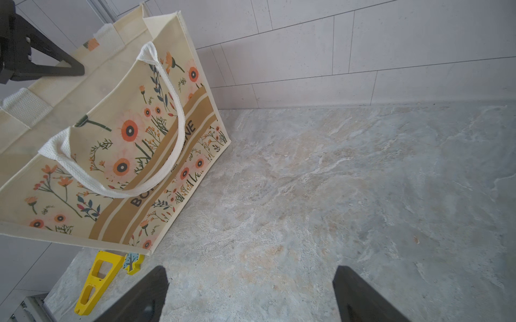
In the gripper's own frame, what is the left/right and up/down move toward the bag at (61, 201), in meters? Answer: It's 0.27 m left and 0.07 m down.
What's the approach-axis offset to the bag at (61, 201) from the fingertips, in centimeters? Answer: Around 15 cm to go.
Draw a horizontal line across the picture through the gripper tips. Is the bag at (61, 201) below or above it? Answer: In the picture, the bag at (61, 201) is above the gripper tips.
